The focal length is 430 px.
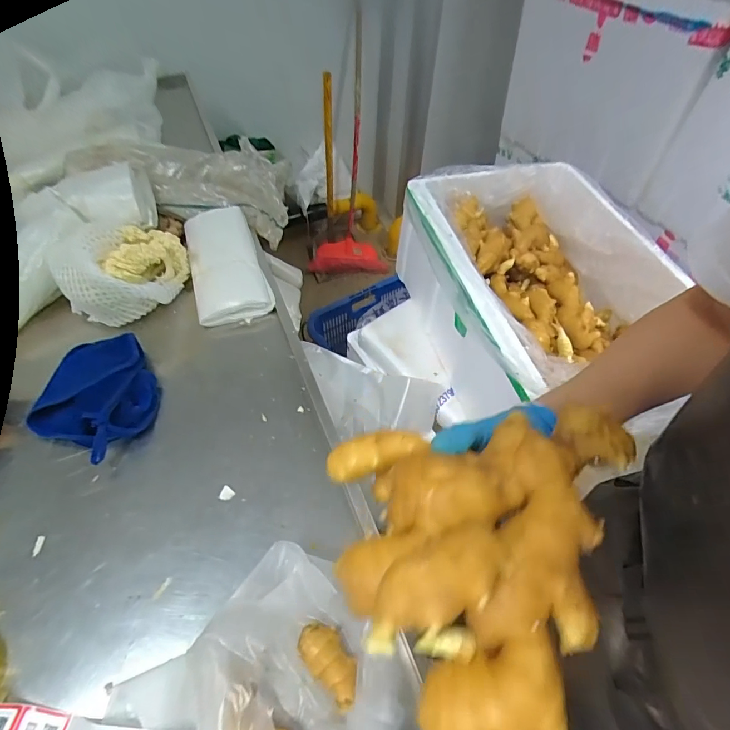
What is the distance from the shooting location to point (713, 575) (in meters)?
0.239

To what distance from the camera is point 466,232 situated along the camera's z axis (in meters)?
0.813

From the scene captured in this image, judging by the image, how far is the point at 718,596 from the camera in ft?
0.759

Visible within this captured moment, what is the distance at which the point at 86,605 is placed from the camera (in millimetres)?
521

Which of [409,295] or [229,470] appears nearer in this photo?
[229,470]

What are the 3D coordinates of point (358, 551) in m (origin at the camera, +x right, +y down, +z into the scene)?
(-0.005, 0.124, 0.286)

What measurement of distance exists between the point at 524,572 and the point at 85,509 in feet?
1.904

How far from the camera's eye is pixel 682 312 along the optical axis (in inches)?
15.54

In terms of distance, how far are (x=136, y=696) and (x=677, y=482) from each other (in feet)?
1.809

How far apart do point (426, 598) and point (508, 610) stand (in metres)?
0.054

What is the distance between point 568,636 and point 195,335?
0.715 metres

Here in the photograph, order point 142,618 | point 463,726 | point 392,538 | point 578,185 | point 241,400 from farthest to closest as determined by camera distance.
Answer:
point 578,185 > point 241,400 > point 142,618 > point 392,538 > point 463,726

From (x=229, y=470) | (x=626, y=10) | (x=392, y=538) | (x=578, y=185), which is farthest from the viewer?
(x=626, y=10)

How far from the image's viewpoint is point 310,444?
2.095ft

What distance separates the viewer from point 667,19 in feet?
3.220

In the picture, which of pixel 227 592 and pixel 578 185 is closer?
pixel 227 592

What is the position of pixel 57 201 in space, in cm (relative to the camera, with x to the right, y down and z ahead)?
(-58.0, -30.8, 80.9)

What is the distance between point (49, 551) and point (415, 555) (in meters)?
0.544

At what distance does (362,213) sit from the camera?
2.174 metres

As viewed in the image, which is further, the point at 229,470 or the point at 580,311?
the point at 580,311

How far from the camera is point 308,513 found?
1.919 feet

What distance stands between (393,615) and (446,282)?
537mm

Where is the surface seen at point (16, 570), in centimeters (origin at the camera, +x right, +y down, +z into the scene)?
(-43.9, 25.9, 54.1)
